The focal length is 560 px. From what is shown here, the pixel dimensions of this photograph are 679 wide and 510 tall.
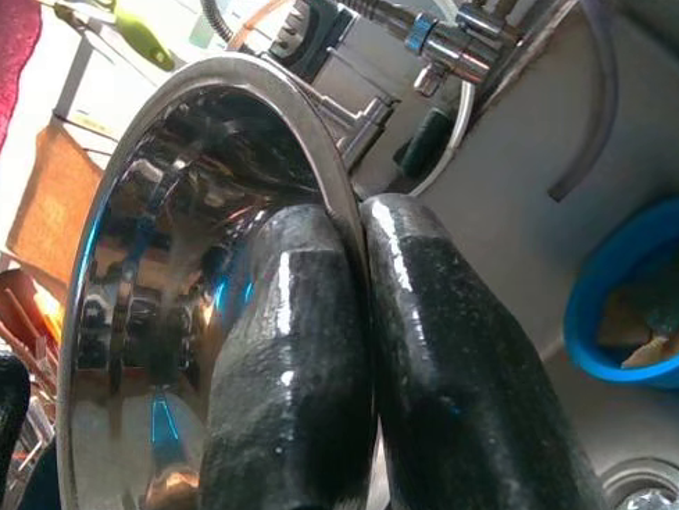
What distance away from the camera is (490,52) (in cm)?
29.4

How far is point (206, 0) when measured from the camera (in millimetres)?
447

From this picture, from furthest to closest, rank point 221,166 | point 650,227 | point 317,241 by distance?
point 650,227 > point 221,166 > point 317,241

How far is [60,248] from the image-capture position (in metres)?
0.639

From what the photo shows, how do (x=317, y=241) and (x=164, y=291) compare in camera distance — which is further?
(x=164, y=291)

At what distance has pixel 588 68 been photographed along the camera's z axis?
1.390 ft

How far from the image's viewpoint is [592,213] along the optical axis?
1.570 feet

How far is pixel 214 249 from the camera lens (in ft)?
0.589

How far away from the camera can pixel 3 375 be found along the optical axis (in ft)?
0.467

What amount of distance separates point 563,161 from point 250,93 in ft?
1.320

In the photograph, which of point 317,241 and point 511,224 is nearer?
point 317,241

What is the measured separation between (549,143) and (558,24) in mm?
94

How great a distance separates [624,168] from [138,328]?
1.369ft

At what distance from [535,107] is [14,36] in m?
0.504

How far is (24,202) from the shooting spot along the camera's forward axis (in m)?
0.626

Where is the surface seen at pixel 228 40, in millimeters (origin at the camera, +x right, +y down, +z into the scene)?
(-99, -191, 475)

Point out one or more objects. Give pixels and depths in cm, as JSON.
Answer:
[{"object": "blue bowl", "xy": [665, 291], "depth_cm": 43.2}]

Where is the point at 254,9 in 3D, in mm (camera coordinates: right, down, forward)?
(-73, -211, 456)
